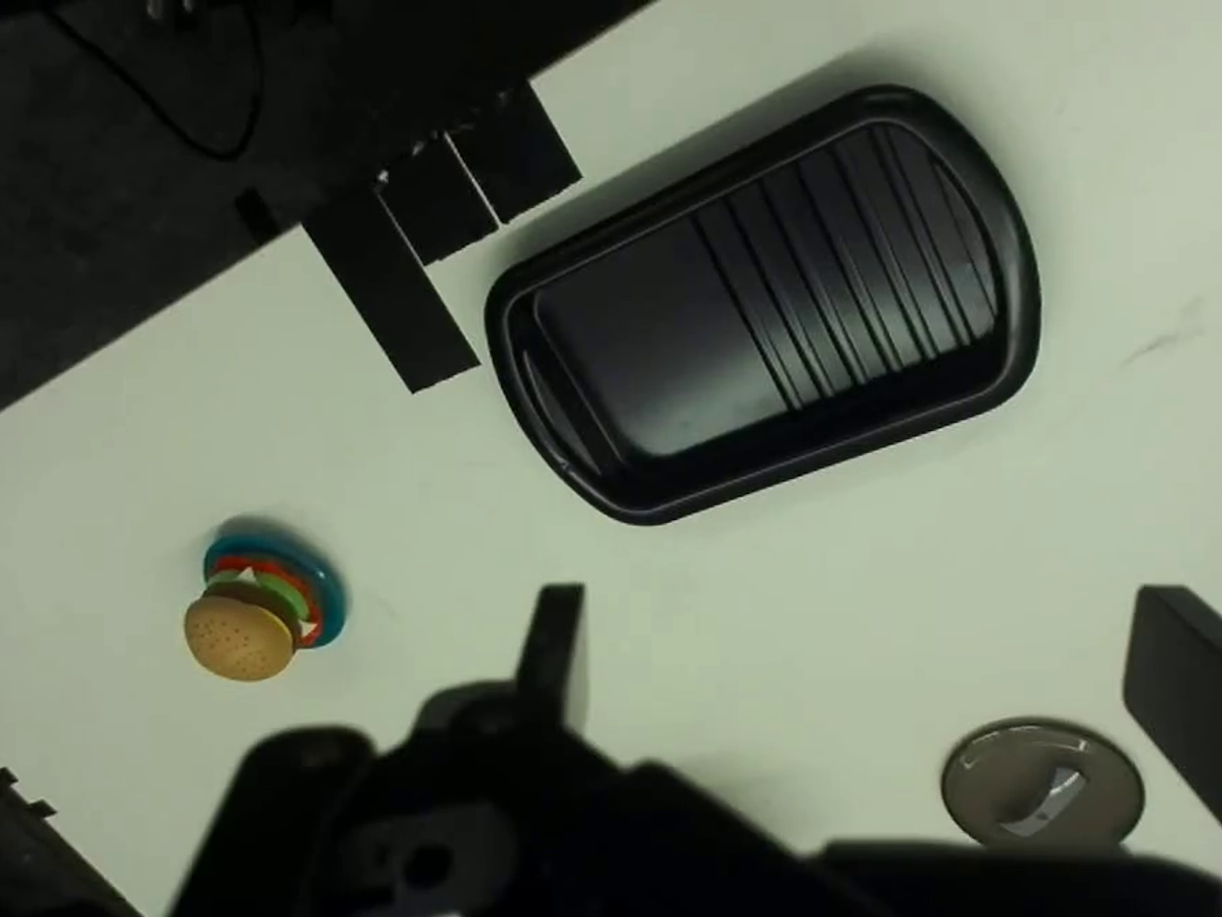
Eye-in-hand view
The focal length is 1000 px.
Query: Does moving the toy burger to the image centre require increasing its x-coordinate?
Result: yes
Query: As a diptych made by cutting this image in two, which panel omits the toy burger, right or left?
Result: right
